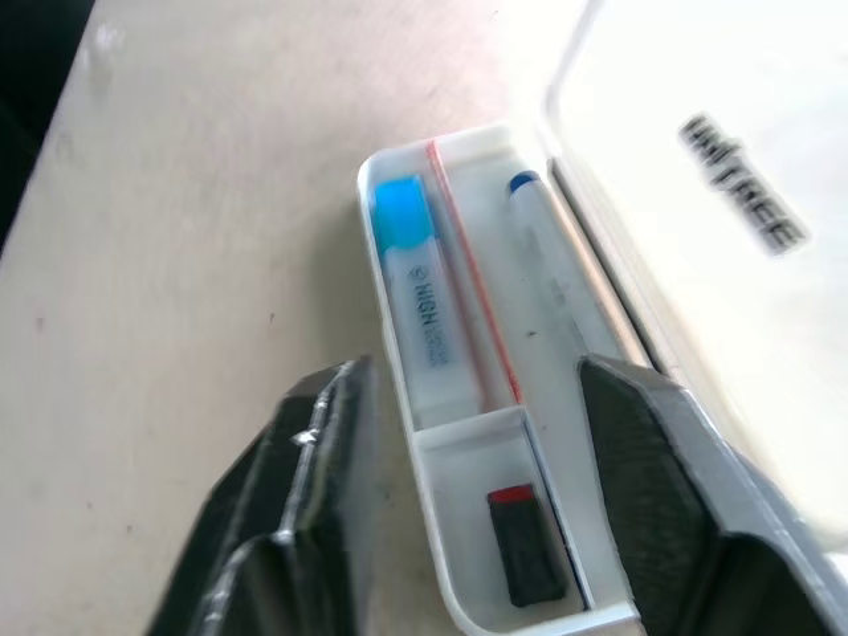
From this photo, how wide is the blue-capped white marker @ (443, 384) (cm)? Looks like 2.3 cm.
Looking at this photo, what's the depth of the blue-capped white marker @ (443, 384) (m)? Approximately 0.181 m.
